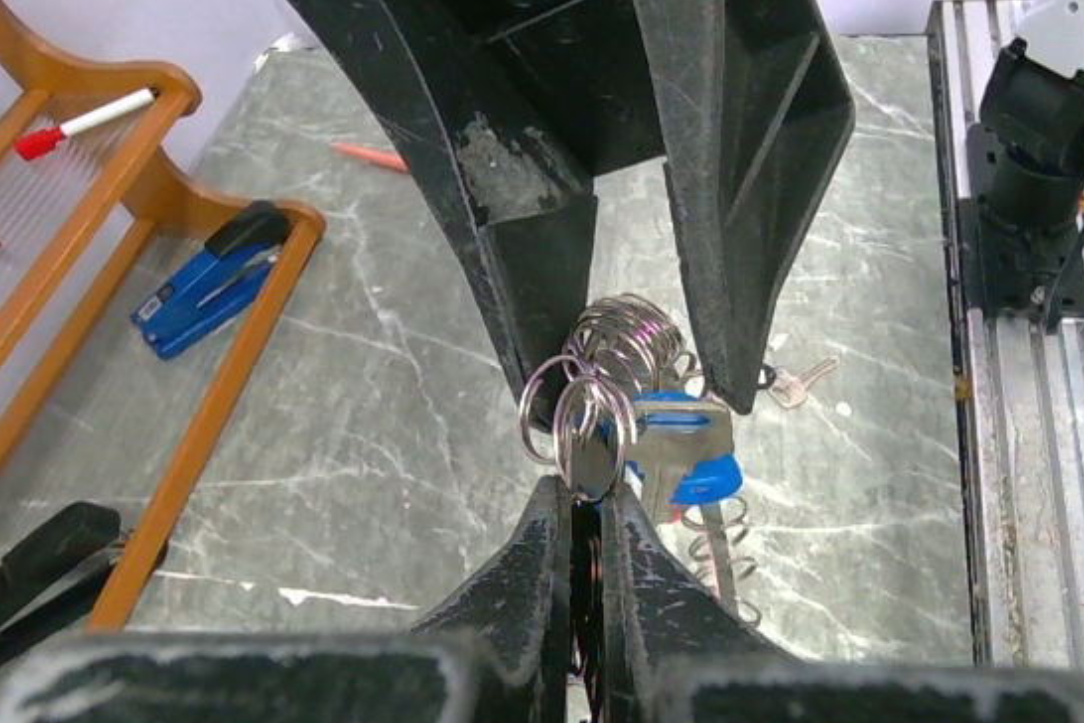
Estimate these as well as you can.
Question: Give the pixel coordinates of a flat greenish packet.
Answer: not visible

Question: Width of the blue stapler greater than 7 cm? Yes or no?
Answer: no

